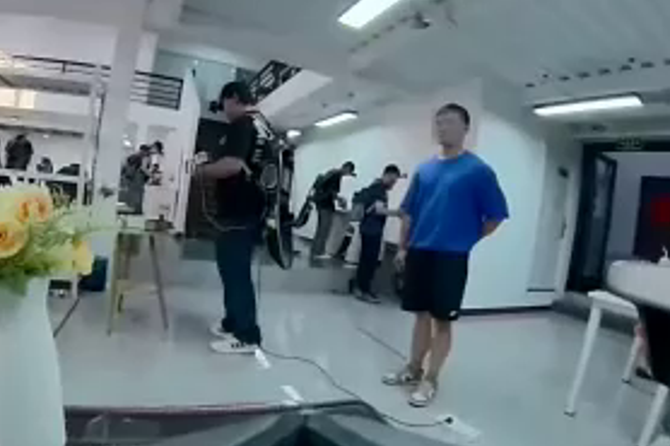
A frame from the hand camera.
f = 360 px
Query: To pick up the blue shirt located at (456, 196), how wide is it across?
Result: That'd be about 53.3 centimeters.
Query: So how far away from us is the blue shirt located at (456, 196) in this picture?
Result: Depth: 182.2 centimeters.
